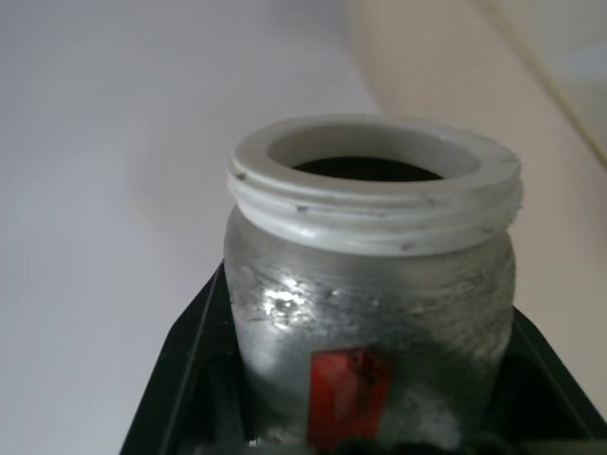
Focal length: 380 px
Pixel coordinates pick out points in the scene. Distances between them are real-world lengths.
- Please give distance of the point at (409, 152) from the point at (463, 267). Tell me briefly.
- Roughly 0.024 m.
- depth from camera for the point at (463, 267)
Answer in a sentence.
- The camera is 0.055 m from the point at (463, 267).
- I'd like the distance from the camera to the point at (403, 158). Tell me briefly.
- 0.068 m from the camera.
